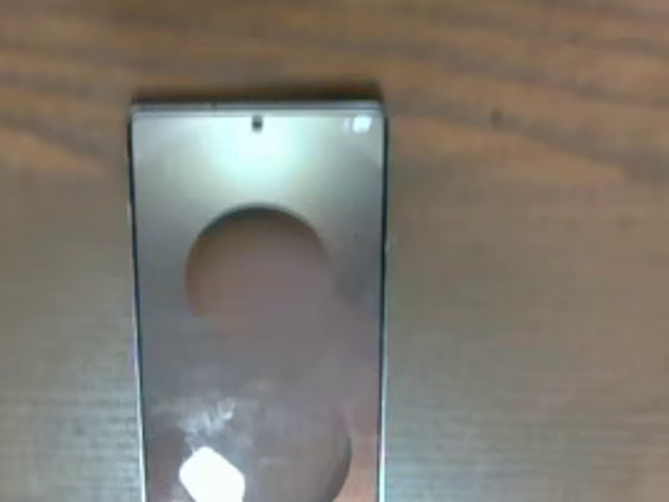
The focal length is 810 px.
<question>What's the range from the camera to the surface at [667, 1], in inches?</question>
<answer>Approximately 10.0 inches</answer>
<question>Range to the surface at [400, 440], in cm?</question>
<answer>Approximately 26.4 centimetres</answer>
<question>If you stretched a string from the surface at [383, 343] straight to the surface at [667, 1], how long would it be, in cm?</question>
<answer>Approximately 13.2 centimetres</answer>
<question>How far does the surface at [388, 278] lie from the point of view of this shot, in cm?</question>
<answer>Approximately 25.7 centimetres</answer>
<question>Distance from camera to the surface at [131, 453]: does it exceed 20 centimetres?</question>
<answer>Yep</answer>
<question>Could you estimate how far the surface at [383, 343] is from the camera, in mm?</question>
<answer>Approximately 253 millimetres</answer>
